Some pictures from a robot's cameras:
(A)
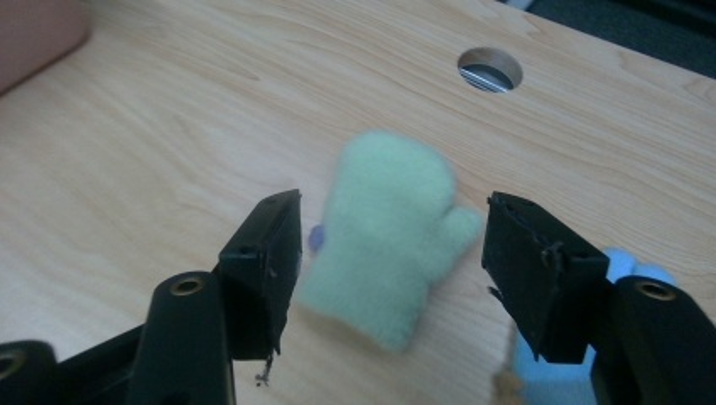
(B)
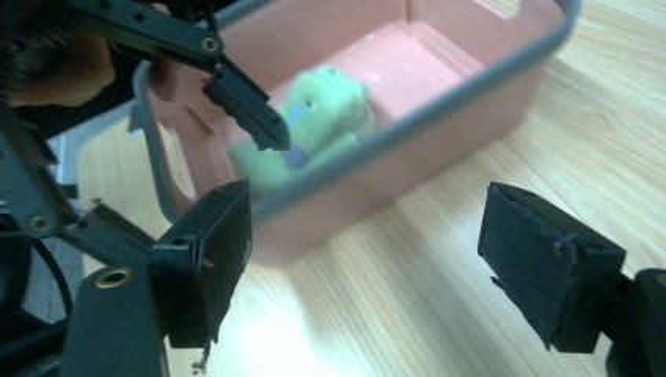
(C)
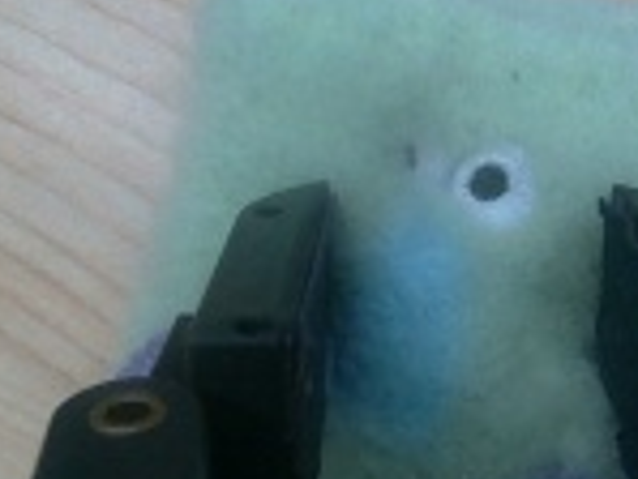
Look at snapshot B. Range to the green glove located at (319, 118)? Approximately 9.6 inches
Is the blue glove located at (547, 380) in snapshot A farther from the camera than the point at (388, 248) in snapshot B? No
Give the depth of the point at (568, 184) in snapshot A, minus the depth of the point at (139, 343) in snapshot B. 6.9 inches
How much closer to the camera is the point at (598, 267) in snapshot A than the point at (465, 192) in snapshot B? 6.7 inches
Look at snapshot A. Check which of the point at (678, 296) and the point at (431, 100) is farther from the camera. The point at (431, 100)
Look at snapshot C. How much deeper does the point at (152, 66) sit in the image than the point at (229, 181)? Approximately 1.6 inches
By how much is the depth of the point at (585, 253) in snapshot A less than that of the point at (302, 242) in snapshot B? 6.3 inches
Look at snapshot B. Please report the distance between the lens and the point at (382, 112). Approximately 11.5 inches
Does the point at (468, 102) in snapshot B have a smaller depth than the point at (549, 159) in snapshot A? Yes
